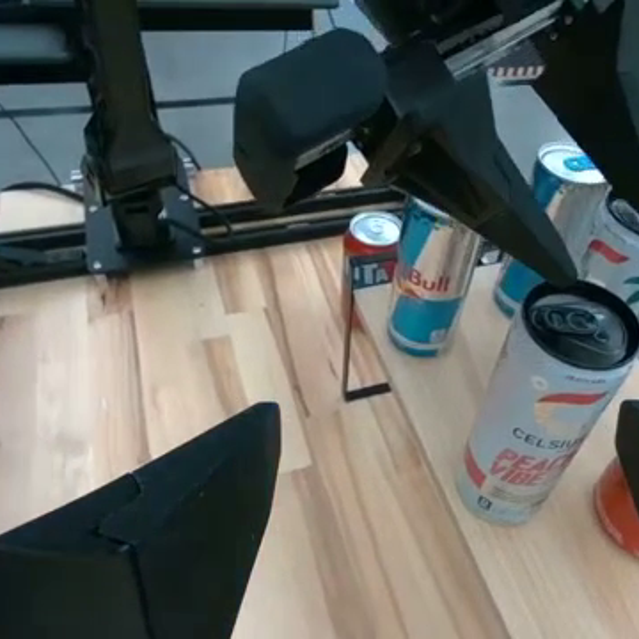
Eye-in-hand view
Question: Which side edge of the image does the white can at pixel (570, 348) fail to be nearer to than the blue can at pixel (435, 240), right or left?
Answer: Left

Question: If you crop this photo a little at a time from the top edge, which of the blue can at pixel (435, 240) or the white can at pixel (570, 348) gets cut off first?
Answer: The blue can

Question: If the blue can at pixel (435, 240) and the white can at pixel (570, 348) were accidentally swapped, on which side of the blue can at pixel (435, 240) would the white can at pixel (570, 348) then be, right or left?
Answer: Left

